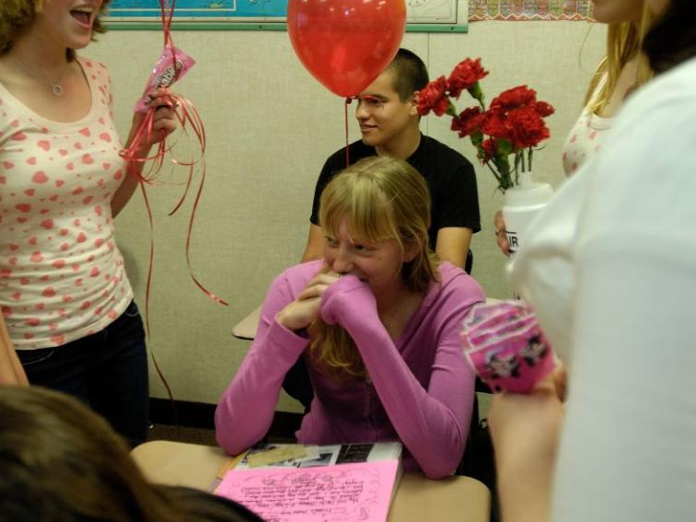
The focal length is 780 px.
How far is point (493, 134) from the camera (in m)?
1.505
